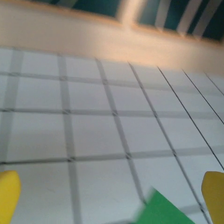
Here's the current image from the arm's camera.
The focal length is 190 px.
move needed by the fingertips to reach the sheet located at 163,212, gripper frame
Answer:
Move the gripper 8.0 cm right, 18.2 cm down and 10.9 cm forward.
